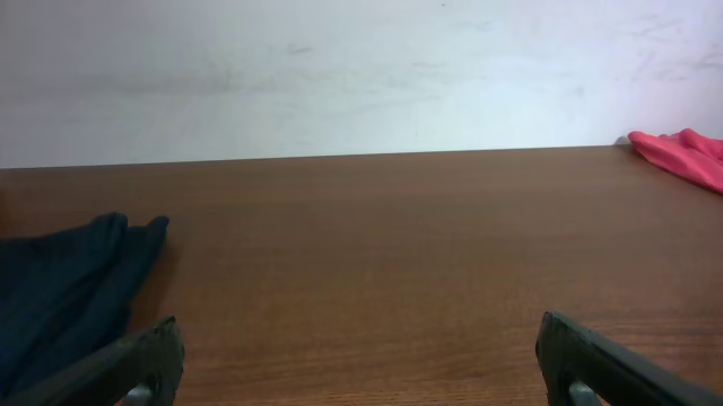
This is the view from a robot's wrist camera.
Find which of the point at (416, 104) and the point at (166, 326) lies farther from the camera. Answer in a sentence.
Of the point at (416, 104) and the point at (166, 326), the one farther from the camera is the point at (416, 104).
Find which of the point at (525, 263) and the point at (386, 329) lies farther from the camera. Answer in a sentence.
Of the point at (525, 263) and the point at (386, 329), the one farther from the camera is the point at (525, 263).
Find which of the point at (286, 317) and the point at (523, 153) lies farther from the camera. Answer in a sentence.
Of the point at (286, 317) and the point at (523, 153), the one farther from the camera is the point at (523, 153).
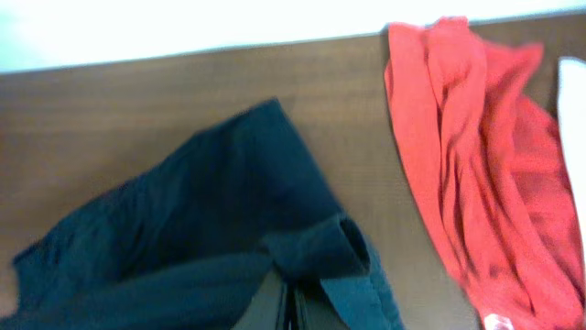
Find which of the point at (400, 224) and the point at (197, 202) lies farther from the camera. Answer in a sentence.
Of the point at (400, 224) and the point at (197, 202), the one farther from the camera is the point at (197, 202).
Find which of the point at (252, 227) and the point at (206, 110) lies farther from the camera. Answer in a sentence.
Of the point at (252, 227) and the point at (206, 110), the one farther from the camera is the point at (206, 110).
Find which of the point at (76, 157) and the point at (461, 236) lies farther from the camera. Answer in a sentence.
Of the point at (76, 157) and the point at (461, 236), the one farther from the camera is the point at (76, 157).
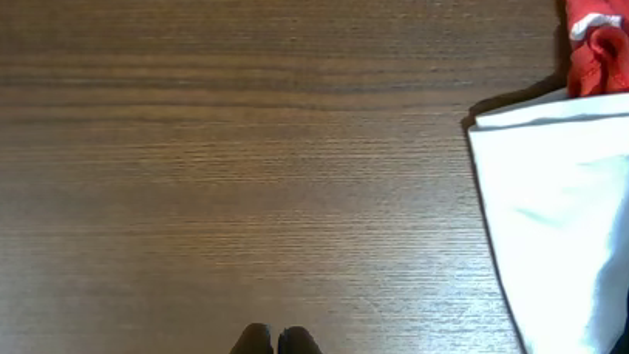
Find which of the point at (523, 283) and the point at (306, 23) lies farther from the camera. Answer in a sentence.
Of the point at (523, 283) and the point at (306, 23), the one farther from the camera is the point at (523, 283).
